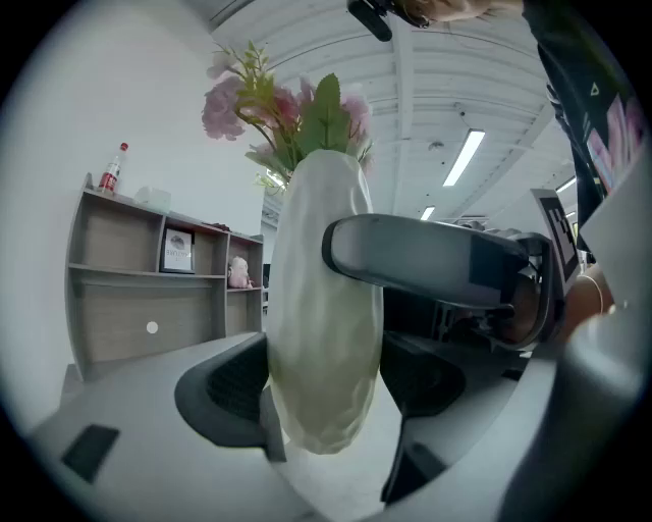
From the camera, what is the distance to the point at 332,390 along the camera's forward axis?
67 mm

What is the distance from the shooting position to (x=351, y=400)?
66 millimetres

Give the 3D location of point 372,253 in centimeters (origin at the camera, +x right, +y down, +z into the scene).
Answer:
(1.9, -0.3, 6.2)

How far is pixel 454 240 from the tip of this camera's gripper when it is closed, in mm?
95

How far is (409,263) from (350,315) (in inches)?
1.48

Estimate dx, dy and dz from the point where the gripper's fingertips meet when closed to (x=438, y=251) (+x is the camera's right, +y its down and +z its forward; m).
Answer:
(0.035, -0.057, -0.058)

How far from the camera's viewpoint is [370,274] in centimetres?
6.2

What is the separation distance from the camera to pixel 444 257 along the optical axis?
0.051 metres

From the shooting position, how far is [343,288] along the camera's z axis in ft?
0.235

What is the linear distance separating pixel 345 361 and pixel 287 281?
51 millimetres

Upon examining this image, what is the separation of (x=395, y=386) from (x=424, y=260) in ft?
0.230

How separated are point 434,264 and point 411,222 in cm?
1.9

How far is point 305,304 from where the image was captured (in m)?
0.075

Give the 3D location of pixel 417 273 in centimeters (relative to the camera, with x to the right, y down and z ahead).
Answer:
(3.5, 0.6, 5.5)

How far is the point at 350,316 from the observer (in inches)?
2.90

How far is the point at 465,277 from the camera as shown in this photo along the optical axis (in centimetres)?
4.7

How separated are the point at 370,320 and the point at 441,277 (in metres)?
0.039

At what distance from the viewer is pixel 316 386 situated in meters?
0.069

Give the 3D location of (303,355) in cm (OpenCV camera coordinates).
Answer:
(-1.3, 5.1, 7.3)
